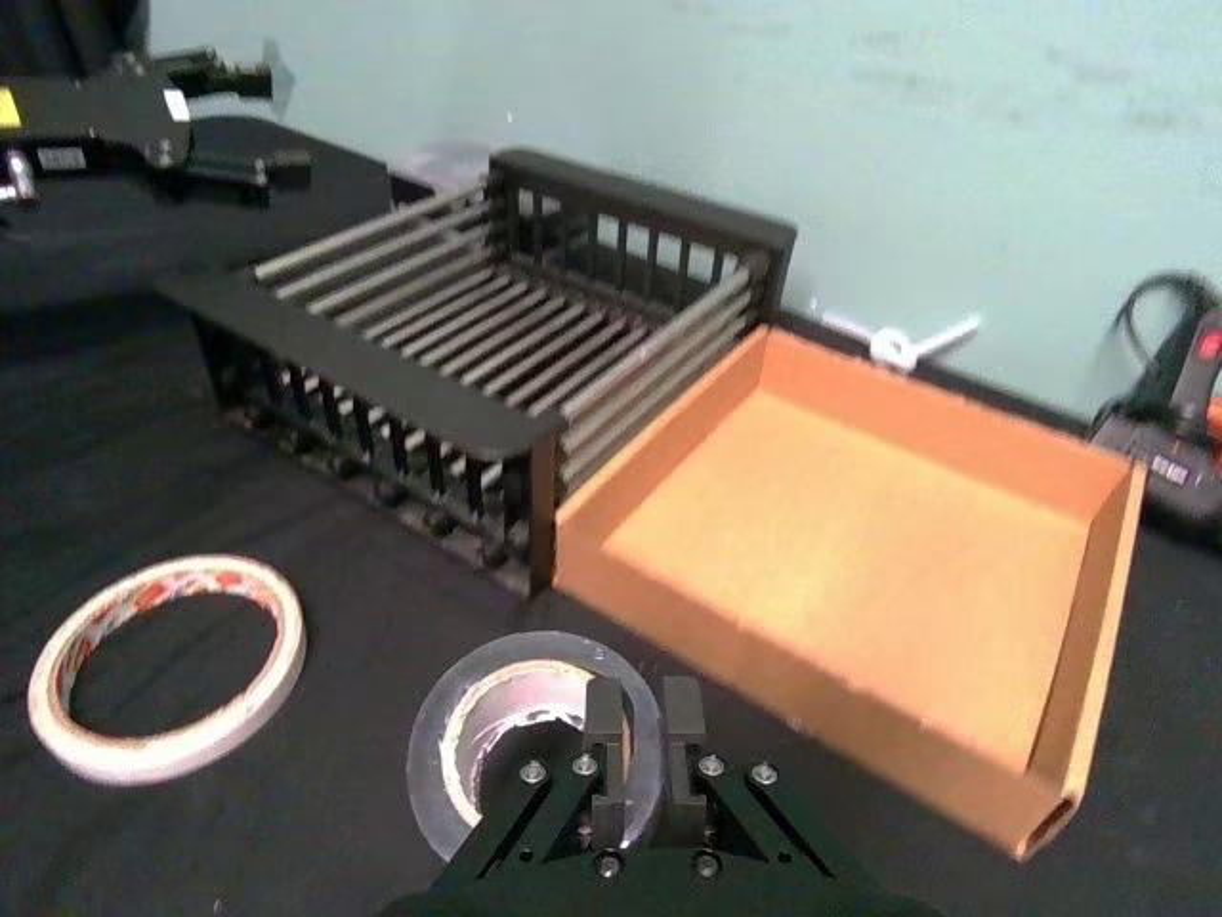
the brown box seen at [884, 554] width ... 8.0 inches
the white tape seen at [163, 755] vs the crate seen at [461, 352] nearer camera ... the white tape
